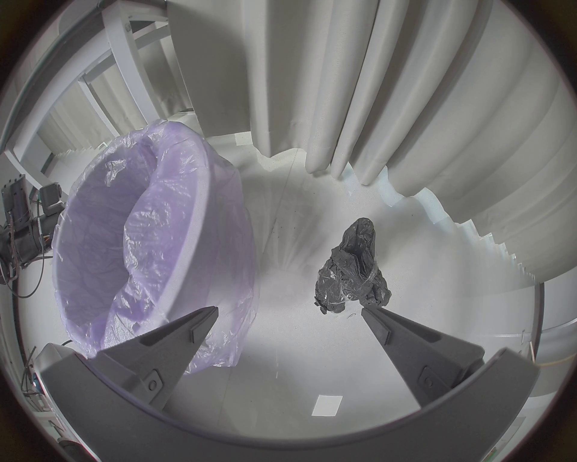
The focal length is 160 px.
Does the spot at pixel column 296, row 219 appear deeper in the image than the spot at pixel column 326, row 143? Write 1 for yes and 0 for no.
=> 1
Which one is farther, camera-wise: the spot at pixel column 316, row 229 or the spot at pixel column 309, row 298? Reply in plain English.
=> As for the spot at pixel column 316, row 229 and the spot at pixel column 309, row 298, the farther away is the spot at pixel column 316, row 229.
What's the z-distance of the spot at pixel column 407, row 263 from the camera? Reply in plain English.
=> Seen from the camera, the spot at pixel column 407, row 263 lies at a depth of 32.8 cm.
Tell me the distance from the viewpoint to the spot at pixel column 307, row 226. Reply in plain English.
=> The spot at pixel column 307, row 226 appears at a camera distance of 34.9 cm.
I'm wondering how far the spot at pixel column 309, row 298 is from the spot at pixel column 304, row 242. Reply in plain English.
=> The spot at pixel column 304, row 242 and the spot at pixel column 309, row 298 are 11.7 cm apart.
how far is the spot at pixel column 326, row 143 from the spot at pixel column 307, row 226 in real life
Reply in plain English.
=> Taking depth into account, the spot at pixel column 307, row 226 and the spot at pixel column 326, row 143 are 18.4 cm apart.
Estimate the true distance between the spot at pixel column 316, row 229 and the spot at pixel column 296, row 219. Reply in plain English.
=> Measured in 3D, the distance from the spot at pixel column 316, row 229 to the spot at pixel column 296, row 219 is 5.1 cm.
